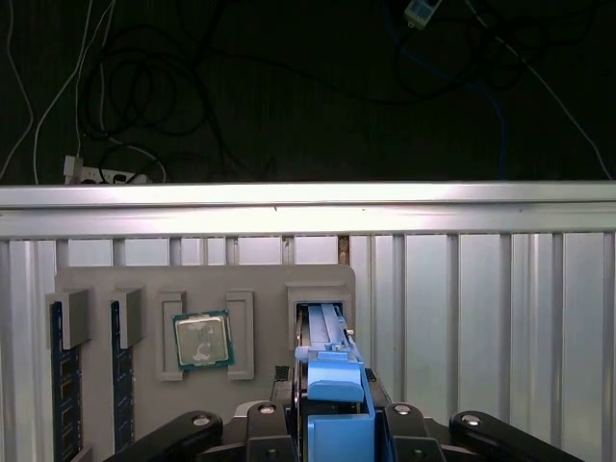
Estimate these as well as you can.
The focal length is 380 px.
**Someone directly in front of the camera, looking back at it, wants to face the square silver processor chip seen at 202,339. Should they turn right or left?**
right

**If a laser pointer held at the silver-metal disk put its dot on the square silver processor chip seen at 202,339, in which direction across the image was it shining, right or left?**
left

**Once the photo is flipped top to bottom, which side of the frame holds the grey plastic fixture tray seen at 202,279, left or right?**
left

